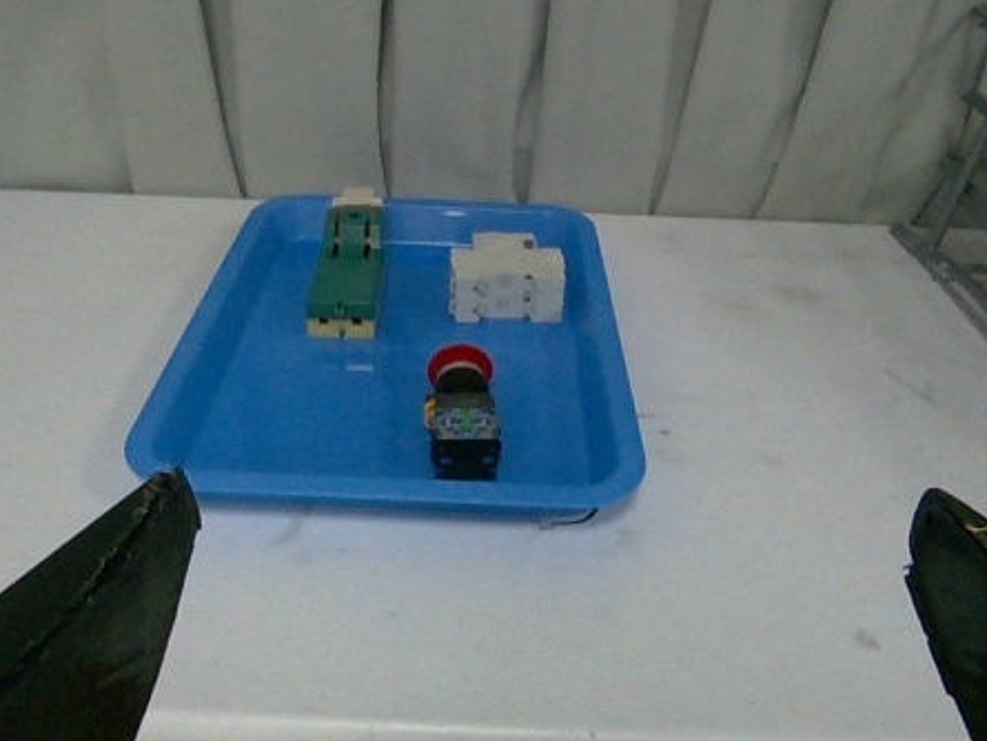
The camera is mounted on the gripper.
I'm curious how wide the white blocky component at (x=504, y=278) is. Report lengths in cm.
around 7.5 cm
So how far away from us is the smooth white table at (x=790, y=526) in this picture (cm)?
around 45.5 cm
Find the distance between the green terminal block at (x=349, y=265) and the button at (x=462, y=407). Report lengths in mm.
around 172 mm
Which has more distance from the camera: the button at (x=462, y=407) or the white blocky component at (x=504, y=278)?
the white blocky component
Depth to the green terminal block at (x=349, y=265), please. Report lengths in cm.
around 60.4 cm
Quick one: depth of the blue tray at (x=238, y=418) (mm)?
around 510 mm
